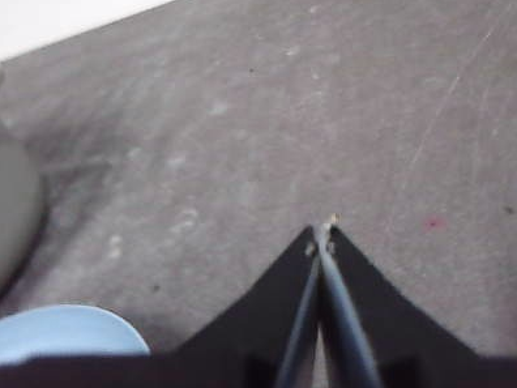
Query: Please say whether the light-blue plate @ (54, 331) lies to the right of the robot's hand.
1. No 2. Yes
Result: 1
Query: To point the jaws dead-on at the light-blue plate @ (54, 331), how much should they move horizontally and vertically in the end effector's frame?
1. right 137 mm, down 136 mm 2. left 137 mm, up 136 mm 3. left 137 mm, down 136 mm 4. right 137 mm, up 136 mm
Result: 3
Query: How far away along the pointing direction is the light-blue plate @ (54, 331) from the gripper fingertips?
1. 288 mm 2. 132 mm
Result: 2
